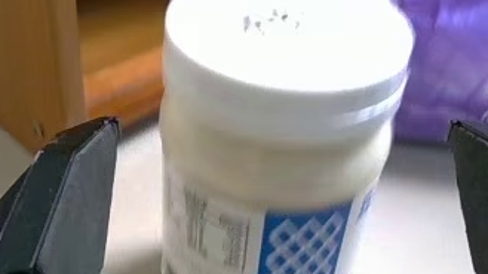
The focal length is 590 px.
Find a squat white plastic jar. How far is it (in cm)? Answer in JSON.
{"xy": [287, 61], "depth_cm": 12.5}
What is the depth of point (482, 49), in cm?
21.8
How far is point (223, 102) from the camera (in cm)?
12.2
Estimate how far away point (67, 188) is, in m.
0.082
